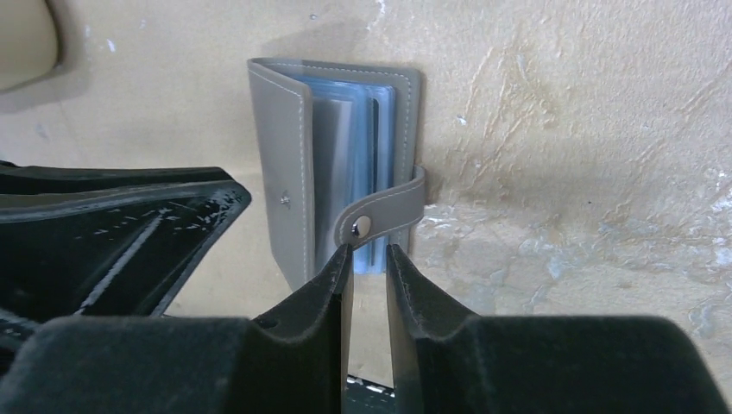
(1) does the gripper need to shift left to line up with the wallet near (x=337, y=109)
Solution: yes
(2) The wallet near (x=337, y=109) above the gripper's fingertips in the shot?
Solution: yes
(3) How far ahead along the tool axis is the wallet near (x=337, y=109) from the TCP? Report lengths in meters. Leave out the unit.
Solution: 0.049
